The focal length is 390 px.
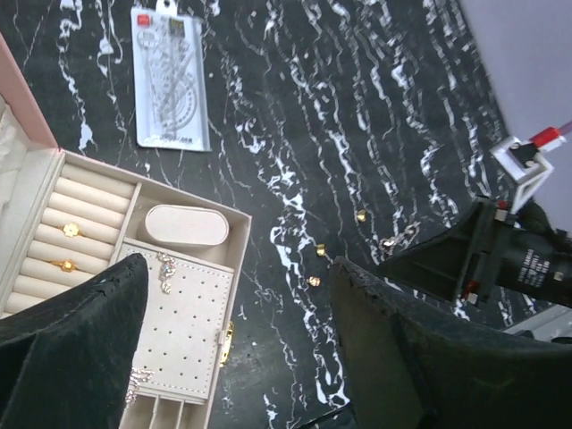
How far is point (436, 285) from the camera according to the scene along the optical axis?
0.385 meters

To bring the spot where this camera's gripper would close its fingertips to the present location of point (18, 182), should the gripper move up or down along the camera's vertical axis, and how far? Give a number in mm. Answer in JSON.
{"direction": "up", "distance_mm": 43}

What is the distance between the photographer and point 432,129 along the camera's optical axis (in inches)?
25.31

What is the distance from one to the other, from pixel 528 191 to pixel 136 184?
1.102 feet

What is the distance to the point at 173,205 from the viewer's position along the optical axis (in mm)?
334

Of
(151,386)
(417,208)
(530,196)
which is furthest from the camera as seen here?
(417,208)

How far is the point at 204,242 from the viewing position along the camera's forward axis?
317 millimetres

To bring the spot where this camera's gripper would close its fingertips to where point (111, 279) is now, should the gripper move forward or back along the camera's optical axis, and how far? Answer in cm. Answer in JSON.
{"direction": "back", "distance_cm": 3.9}

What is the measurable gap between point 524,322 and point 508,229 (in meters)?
0.369

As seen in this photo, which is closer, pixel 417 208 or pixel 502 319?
pixel 417 208

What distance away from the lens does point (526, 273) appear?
1.159 feet

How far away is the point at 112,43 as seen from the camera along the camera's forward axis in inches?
16.12

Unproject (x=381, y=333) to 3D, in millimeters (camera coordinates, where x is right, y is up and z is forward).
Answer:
(23, -29, 97)

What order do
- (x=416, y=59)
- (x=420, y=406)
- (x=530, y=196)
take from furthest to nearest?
(x=416, y=59) → (x=530, y=196) → (x=420, y=406)

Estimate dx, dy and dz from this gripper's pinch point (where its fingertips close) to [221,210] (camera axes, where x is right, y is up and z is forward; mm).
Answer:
(-38, 23, 188)

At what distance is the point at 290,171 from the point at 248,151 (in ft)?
0.199

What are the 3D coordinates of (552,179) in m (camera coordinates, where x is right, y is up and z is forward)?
(0.468, 0.062, 0.733)

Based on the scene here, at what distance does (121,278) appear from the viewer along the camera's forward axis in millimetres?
112

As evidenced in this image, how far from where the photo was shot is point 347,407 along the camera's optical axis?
1.463 ft

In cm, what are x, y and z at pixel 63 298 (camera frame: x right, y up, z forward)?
(-5.7, -2.1, 9.3)

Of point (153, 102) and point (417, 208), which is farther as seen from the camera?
point (417, 208)

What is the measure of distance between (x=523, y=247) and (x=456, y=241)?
5.2 cm

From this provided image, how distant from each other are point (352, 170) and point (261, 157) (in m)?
0.137

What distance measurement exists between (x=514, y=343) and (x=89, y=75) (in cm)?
43.6

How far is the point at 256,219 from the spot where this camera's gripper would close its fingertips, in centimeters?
29.8

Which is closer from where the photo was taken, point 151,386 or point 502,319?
point 151,386

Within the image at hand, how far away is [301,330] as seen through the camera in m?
0.439
